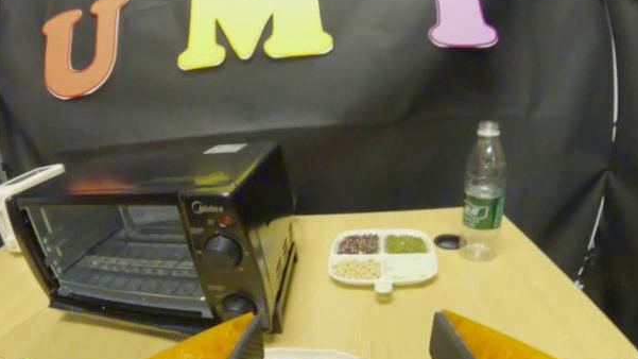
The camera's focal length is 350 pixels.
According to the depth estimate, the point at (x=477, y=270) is 43.8 cm from the camera.
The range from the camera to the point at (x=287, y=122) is 68.7 cm.
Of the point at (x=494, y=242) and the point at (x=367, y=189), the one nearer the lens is the point at (x=494, y=242).
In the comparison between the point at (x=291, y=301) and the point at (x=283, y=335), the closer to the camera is the point at (x=283, y=335).
